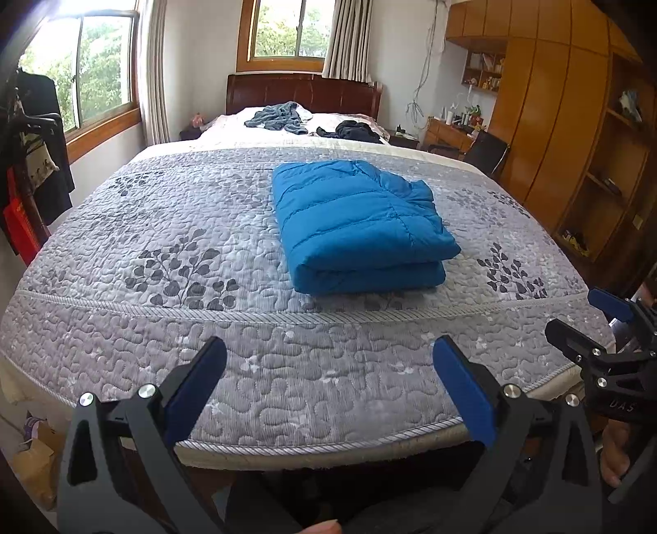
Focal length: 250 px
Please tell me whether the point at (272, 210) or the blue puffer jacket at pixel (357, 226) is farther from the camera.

the point at (272, 210)

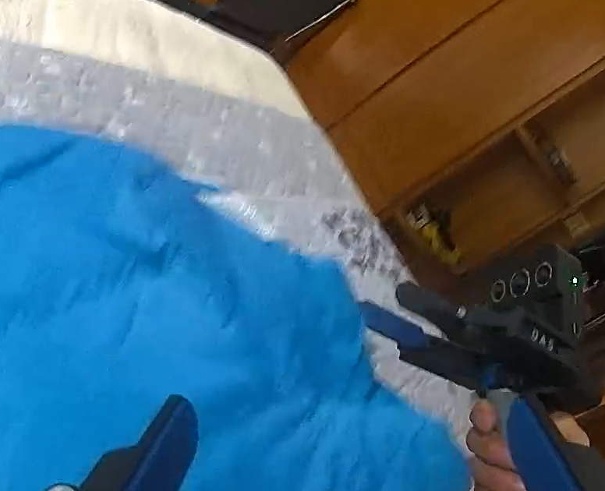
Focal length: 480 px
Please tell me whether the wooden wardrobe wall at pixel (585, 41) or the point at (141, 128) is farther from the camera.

the wooden wardrobe wall at pixel (585, 41)

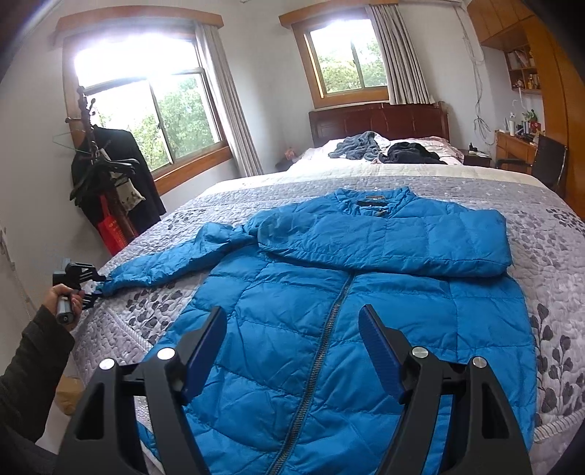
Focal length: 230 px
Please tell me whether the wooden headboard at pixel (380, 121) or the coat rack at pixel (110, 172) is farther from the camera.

the wooden headboard

